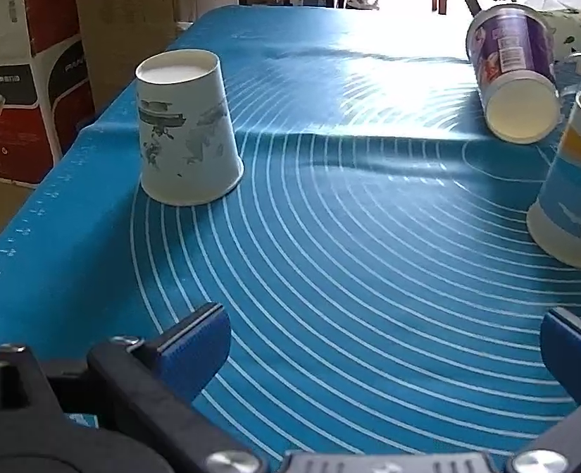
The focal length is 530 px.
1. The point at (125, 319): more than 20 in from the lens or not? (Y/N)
N
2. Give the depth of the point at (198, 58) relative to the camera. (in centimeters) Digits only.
31.1
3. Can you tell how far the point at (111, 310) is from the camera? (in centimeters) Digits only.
26.1
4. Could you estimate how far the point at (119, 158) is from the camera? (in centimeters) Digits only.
37.0
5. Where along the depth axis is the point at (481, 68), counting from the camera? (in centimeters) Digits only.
37.6
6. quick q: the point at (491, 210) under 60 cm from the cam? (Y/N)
Y
